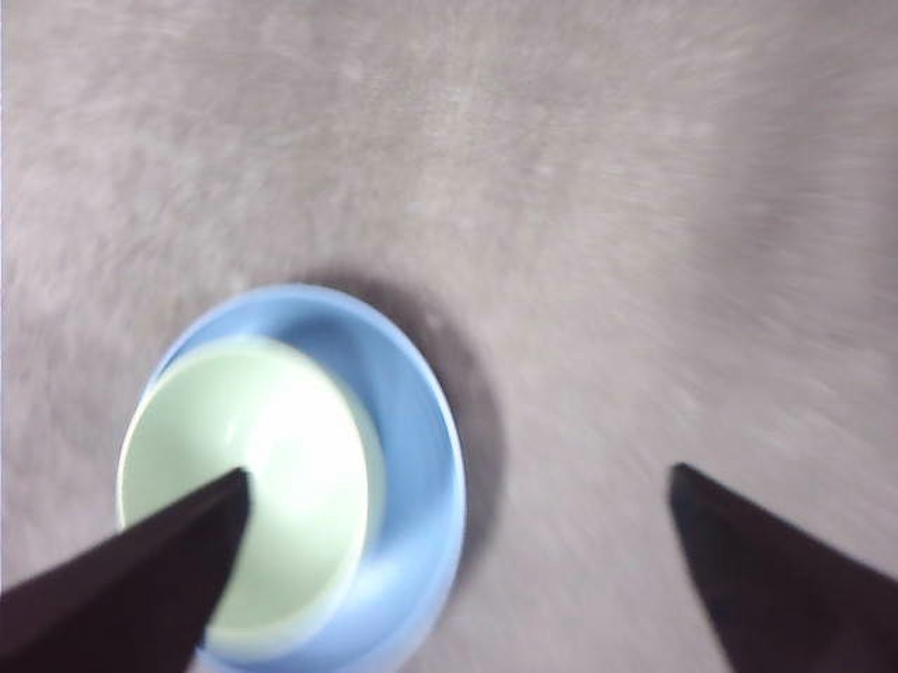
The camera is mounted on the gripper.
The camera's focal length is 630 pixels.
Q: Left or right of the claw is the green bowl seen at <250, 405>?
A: I'm going with left.
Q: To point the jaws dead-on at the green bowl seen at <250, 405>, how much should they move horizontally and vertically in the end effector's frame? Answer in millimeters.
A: To center the green bowl seen at <250, 405> on the tool axis, the gripper moves 108 millimeters left and 80 millimeters down.
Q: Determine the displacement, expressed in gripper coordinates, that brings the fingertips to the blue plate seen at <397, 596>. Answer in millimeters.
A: It's 30 millimeters left, 154 millimeters down and 132 millimeters forward.
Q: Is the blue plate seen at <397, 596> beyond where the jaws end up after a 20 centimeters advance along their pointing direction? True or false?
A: false
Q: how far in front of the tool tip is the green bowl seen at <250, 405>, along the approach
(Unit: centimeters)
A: Approximately 18.7 centimeters.
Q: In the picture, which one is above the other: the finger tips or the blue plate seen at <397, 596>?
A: The finger tips appear above the blue plate seen at <397, 596> in the picture.
